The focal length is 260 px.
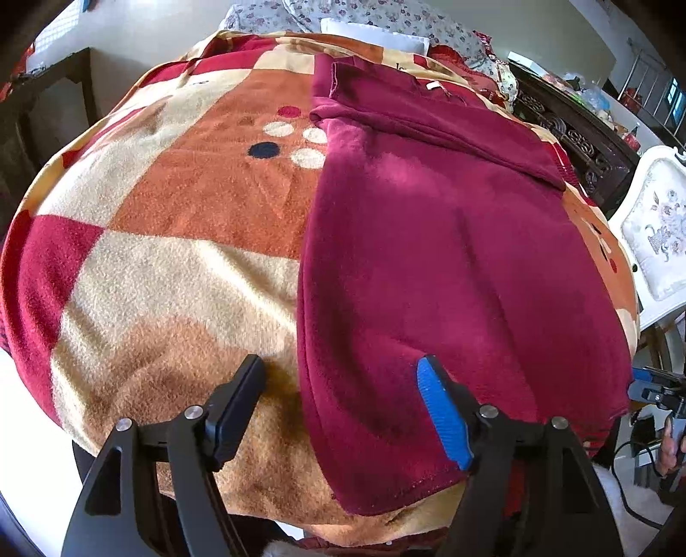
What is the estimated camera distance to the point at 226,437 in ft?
0.221

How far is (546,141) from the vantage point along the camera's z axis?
1.763ft

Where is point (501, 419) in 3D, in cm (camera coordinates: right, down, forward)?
(5.2, 4.3, 6.6)

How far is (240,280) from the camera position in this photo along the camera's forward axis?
13.7cm

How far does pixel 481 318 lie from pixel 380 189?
0.386 feet

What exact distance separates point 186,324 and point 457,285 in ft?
0.513

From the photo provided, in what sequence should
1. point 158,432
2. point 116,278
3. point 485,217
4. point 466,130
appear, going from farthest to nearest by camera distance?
point 466,130 → point 485,217 → point 116,278 → point 158,432

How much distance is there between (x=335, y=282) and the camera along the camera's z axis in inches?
5.47

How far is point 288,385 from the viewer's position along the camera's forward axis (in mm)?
117

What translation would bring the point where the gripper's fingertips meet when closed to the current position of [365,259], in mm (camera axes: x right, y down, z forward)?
(14, -51, 21)

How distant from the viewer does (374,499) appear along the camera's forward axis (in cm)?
8.3

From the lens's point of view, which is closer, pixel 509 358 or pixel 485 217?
pixel 509 358

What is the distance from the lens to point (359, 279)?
144mm

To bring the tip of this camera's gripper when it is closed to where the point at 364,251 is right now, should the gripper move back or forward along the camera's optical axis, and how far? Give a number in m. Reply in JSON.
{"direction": "forward", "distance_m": 0.024}

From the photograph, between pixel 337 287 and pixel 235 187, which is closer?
pixel 337 287

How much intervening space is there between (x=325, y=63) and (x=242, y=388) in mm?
370

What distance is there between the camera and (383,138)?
9.48 inches

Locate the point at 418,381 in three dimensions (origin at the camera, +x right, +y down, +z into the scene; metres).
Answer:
(0.035, 0.042, 0.110)

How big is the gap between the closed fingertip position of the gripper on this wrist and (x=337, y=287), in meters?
0.035

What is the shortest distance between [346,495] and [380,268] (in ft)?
0.393

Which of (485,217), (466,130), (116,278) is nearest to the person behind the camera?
(116,278)

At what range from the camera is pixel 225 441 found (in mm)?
66

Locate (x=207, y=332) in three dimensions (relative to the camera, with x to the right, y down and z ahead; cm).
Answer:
(-6.8, 2.3, 12.0)

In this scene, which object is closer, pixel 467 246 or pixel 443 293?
pixel 443 293

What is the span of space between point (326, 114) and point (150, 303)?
0.244 meters

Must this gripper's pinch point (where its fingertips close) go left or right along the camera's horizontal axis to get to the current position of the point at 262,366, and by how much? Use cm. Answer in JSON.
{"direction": "left", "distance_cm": 3.5}

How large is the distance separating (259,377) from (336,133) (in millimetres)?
216
